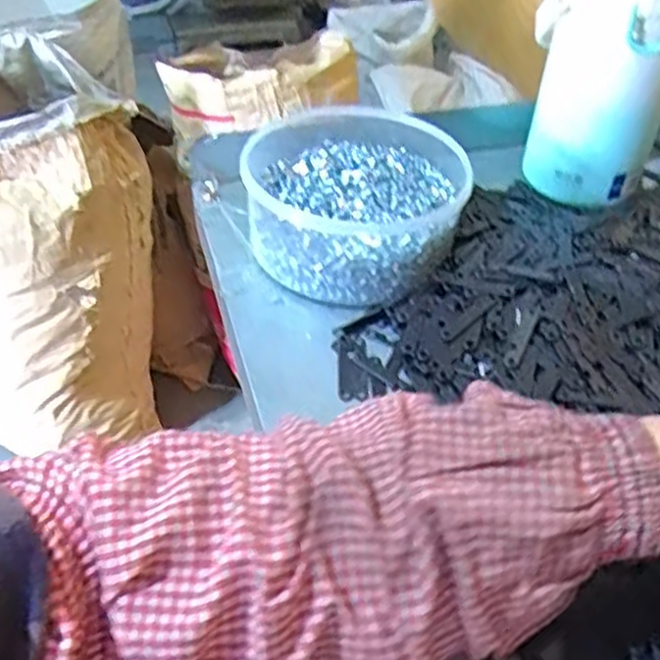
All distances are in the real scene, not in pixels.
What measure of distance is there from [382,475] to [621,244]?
1.065 feet

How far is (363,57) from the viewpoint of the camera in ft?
6.834

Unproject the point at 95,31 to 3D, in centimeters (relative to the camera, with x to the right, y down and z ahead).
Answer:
(-41.7, -53.1, 139.6)

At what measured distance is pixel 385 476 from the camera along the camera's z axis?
290mm

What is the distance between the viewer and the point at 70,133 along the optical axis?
113.1cm

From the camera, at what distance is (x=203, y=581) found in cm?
27.5

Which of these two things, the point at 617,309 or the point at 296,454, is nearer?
the point at 296,454

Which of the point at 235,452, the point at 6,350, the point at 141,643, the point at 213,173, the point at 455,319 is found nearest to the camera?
the point at 141,643

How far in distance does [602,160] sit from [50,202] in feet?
2.859

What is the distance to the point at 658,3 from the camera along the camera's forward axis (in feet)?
1.628

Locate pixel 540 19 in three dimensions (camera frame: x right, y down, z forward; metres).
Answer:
(0.155, -0.228, 0.573)

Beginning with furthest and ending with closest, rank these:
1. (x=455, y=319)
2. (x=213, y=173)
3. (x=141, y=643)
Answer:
(x=213, y=173) → (x=455, y=319) → (x=141, y=643)

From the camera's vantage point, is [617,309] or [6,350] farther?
[6,350]

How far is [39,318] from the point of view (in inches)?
47.05

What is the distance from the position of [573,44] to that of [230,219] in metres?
0.273

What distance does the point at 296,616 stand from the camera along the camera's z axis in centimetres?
27.9

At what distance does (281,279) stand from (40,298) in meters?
0.772

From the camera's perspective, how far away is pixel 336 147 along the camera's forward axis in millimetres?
567

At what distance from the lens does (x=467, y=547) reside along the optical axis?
0.883 feet

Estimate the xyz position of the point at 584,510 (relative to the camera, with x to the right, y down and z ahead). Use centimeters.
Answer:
(8.9, 6.3, 27.4)

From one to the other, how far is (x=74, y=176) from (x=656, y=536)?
105.9 cm

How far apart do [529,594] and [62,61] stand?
130.1 cm

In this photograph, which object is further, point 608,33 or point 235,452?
point 608,33
